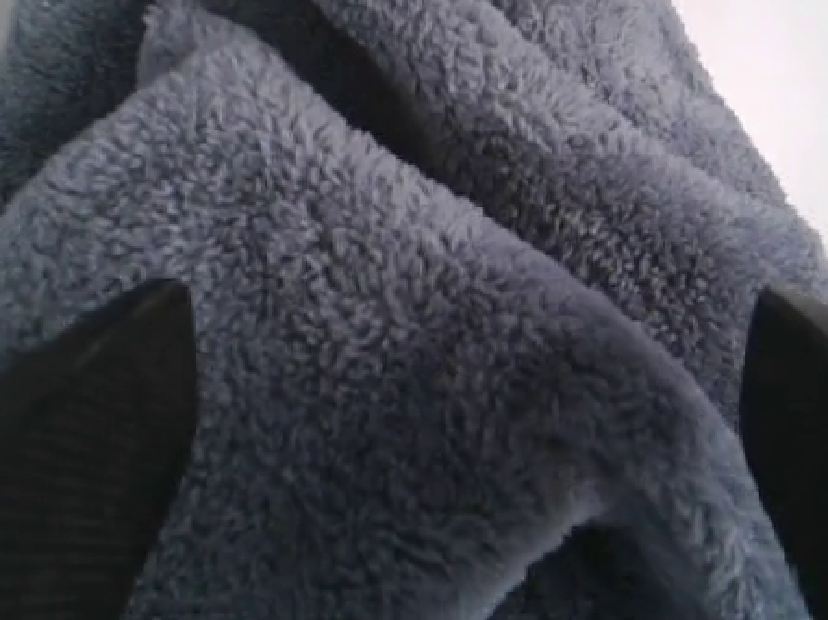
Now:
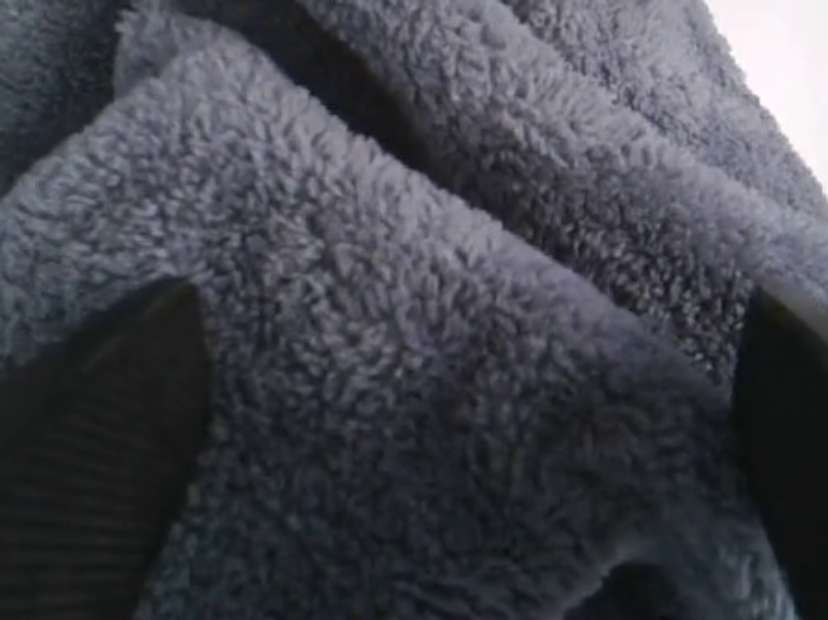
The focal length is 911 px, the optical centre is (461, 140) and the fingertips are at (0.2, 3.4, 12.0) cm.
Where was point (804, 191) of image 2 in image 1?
[762, 182]
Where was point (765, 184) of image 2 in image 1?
[727, 174]
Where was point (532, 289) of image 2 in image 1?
[506, 273]
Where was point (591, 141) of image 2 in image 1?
[572, 130]
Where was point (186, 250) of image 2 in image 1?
[198, 227]
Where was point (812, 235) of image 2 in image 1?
[767, 220]
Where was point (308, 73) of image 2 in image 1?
[316, 69]
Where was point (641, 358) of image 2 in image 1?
[603, 334]
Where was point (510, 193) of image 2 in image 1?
[499, 175]
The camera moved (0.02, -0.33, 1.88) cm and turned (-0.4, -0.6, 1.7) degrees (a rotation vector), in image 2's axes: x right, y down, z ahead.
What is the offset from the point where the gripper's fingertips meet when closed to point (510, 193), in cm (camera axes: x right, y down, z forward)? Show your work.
Match in image 1: (499, 175)
Lens distortion: small
With the camera's turn undone = (499, 175) rotated by (0.4, 0.6, -1.7) degrees = (509, 167)
Shift in y = 167 - 193 = -26 px
Pixels from centre = 167 - 140 = 27 px
Depth = (focal length × move down - pixels from centre × move ahead) / shift = (911 × (-0.33) - 27 × 1.88) / (-26) = (-300.63 - 50.76) / (-26) = -351.39 / (-26) = 13.5 cm
Right of the camera = (x - centre x) × depth / focal length = (510 - 461) × 13.5 / 911 = 0.7 cm
Down from the camera = (y - centre y) × depth / focal length = (193 - 140) × 13.5 / 911 = 0.8 cm
Offset = (right, down, depth) - fingertips = (0.7, 0.8, 13.5) - (0.2, 3.4, 12.0) = (0.5, -2.6, 1.5) cm
If I closed now, would that point be between the fingertips? no
